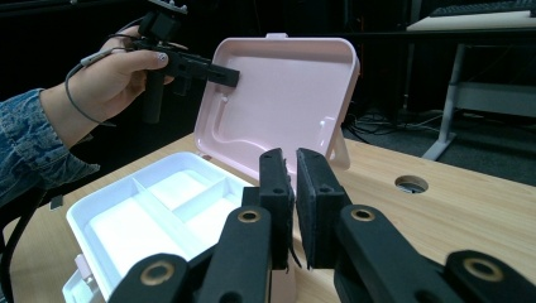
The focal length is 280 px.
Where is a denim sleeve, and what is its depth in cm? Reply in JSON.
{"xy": [39, 164], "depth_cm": 31.2}
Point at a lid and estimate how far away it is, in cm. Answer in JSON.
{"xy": [282, 111], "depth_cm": 32.7}
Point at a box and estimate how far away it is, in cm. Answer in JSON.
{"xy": [157, 212], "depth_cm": 30.9}
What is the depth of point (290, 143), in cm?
31.4
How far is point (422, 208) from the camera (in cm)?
40.3
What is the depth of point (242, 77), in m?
0.39
